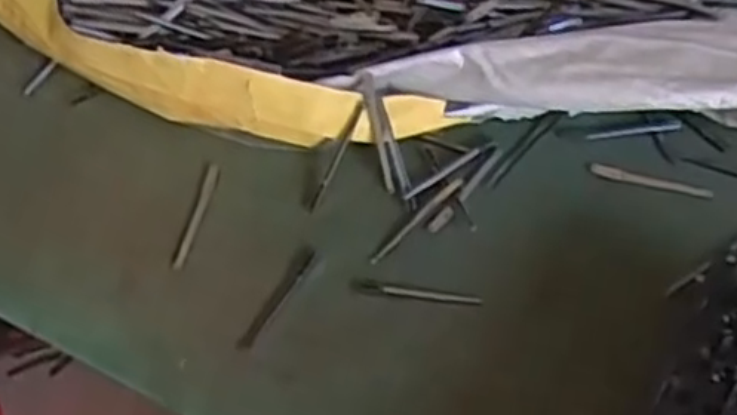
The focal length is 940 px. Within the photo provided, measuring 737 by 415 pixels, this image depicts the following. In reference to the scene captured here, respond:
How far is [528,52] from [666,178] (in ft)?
0.34

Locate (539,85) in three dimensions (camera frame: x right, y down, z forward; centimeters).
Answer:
(9.0, -6.5, 49.5)

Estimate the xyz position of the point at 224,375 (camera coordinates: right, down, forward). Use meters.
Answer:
(-0.074, 0.087, 0.488)

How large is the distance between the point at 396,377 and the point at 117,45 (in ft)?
0.80

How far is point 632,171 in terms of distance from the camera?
1.682 ft

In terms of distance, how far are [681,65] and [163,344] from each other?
1.018 ft

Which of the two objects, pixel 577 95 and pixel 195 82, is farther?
pixel 195 82

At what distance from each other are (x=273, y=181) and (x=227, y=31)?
92 mm

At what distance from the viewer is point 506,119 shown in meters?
0.54

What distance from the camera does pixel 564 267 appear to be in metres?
0.49

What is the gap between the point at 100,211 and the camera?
1.795 ft

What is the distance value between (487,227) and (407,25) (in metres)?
0.13

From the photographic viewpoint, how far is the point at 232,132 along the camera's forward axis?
1.814ft

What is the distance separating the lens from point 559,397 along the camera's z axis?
1.500 ft

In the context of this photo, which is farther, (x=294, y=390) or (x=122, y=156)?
(x=122, y=156)

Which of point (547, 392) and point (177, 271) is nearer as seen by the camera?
point (547, 392)

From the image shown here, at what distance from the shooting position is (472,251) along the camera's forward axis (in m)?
0.50

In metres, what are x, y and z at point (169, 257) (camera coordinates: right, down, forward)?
(-0.109, 0.028, 0.527)

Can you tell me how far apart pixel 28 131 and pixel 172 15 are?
0.379ft

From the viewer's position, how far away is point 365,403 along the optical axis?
477 millimetres

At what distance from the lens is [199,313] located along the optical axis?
1.668ft
